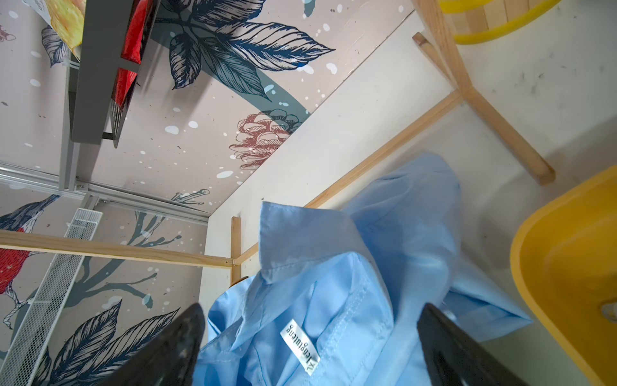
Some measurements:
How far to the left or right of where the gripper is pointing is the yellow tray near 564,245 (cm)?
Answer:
right 21.8 cm
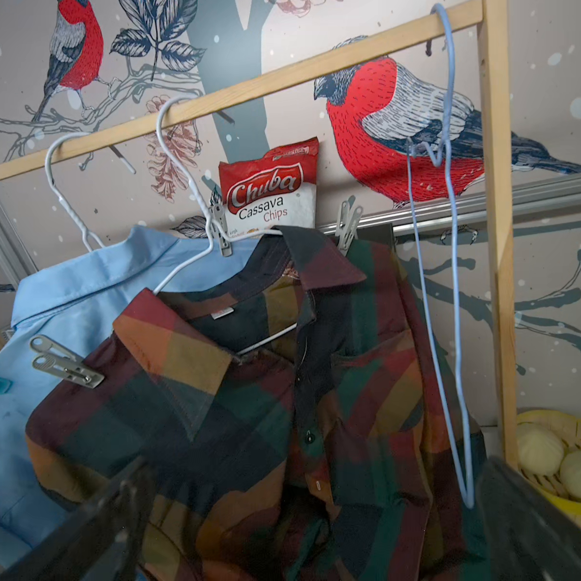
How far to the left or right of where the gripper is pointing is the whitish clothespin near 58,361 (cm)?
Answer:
left 19.0 cm
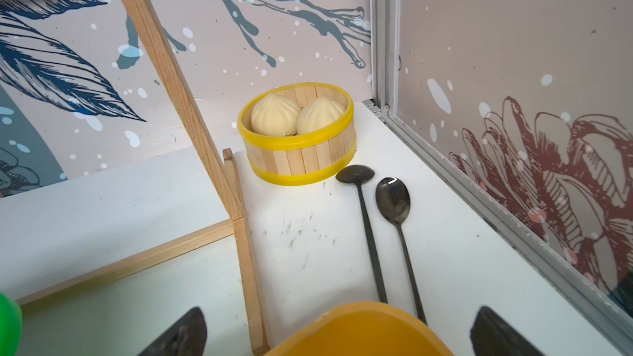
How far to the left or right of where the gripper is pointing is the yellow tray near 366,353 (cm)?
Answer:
right 1.8 cm
